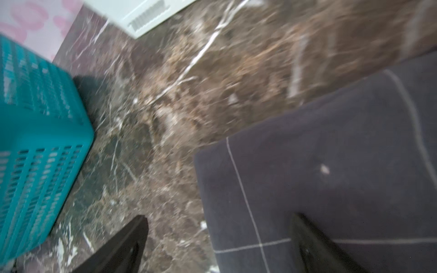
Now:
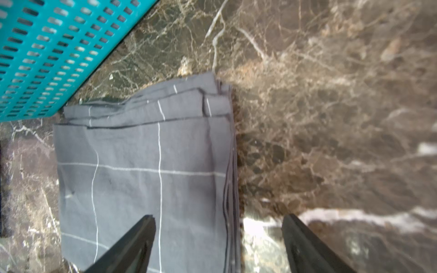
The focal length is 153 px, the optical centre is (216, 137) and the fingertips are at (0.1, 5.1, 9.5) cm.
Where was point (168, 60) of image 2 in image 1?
[97, 188]
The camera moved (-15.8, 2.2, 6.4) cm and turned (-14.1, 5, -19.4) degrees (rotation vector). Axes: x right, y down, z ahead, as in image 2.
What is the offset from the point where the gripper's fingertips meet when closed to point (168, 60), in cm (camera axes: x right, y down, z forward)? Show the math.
In image 1: (97, 188)
Lens distortion: small
Corrected for the turn = (97, 188) rotated by (14.1, -5, 19.4) degrees = (72, 105)
Shift in x = 72 - 168 = -96 px
Pixels from centre = 72 - 216 = -144 px
Depth = (focal length × move right - pixels from centre × move ahead) / shift = (153 × (-15.8) - (-144) × 6.4) / (-96) = (-2417.4 - (-921.6)) / (-96) = -1495.8 / (-96) = 15.6 cm
Right of the camera ≈ -4.9 cm
Down from the camera ≈ -7.2 cm
From the fingertips = (right, down, depth) - fingertips = (-4.9, -7.2, 15.6) - (0.1, 5.1, 9.5) = (-5.0, -12.3, 6.1) cm
Between the fingers? no
